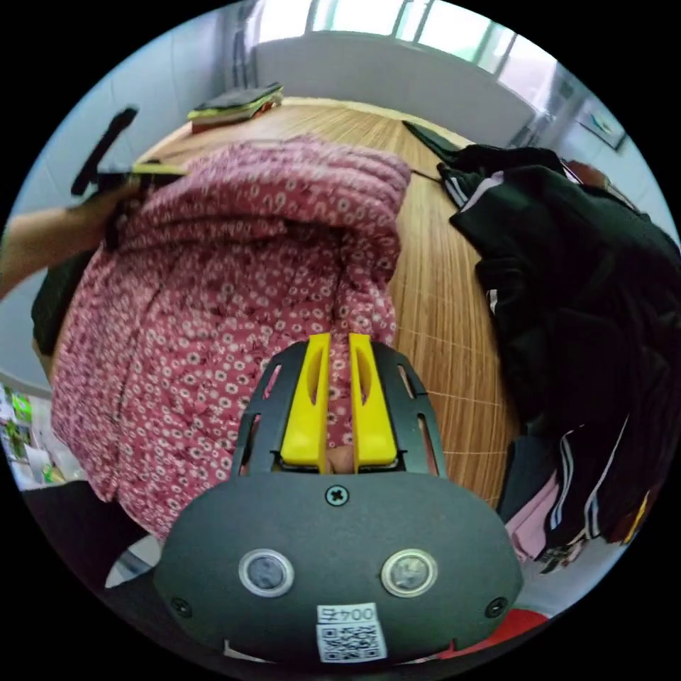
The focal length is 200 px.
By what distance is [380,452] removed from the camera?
61 mm

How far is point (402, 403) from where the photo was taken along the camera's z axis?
77 millimetres

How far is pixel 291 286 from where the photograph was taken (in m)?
0.181

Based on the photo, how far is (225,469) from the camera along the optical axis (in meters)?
0.135

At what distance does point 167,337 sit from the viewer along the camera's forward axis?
15.6 centimetres

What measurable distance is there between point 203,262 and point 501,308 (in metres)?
0.398

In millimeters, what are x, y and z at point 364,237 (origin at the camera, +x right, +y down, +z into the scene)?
(23, -110, 178)

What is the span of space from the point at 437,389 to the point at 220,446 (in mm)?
234

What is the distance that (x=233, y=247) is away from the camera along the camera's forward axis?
18.4 centimetres

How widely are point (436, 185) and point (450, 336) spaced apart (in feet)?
1.171

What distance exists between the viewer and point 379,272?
183mm

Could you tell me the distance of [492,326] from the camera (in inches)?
9.76

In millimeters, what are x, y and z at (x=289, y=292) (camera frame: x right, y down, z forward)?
(-51, -53, 179)

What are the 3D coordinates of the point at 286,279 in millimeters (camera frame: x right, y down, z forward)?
(-55, -68, 182)

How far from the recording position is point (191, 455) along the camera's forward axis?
13.6 cm

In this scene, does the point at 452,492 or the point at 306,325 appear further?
the point at 306,325

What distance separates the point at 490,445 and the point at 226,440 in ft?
1.027

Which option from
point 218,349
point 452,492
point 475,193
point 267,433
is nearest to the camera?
point 452,492

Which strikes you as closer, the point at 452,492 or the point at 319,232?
the point at 452,492

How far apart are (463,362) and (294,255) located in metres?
0.238

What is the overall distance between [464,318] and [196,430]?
34.2cm

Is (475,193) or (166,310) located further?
(475,193)

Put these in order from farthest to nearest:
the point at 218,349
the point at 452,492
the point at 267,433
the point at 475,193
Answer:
the point at 475,193, the point at 218,349, the point at 267,433, the point at 452,492
